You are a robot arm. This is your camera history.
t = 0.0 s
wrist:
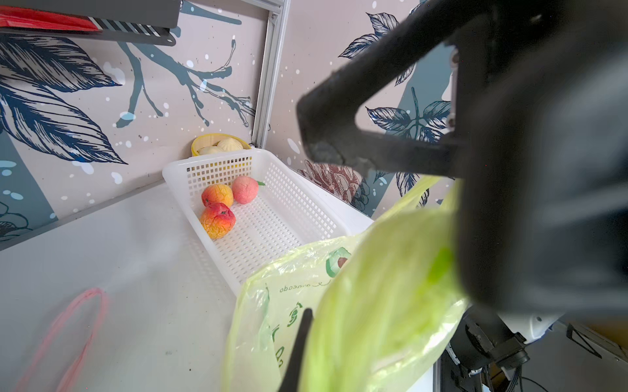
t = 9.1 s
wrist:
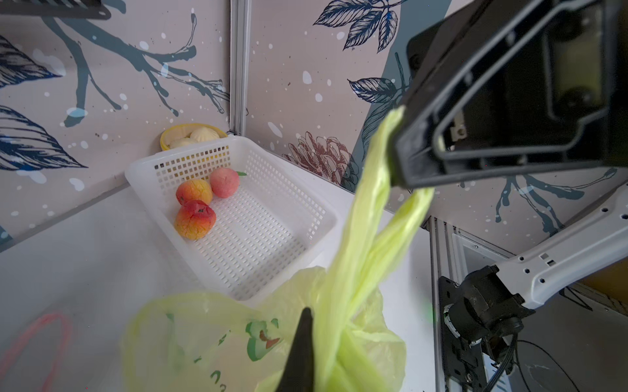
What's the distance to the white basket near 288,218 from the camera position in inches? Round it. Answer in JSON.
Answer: {"answer_in": 21}
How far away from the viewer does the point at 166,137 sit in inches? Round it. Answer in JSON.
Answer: {"answer_in": 22}
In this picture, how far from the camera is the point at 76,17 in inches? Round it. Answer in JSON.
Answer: {"answer_in": 10}
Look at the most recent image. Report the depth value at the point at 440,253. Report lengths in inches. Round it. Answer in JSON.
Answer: {"answer_in": 23}
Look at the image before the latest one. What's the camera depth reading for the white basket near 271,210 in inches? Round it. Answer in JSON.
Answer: {"answer_in": 23}
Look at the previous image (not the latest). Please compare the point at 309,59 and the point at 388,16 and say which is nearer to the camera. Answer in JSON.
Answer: {"answer": "point at 388,16"}
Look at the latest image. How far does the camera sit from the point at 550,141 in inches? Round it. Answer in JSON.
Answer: {"answer_in": 3}
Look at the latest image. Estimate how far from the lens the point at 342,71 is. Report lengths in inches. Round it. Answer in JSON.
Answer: {"answer_in": 24}
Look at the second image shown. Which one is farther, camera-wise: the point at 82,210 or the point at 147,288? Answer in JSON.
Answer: {"answer": "point at 82,210"}
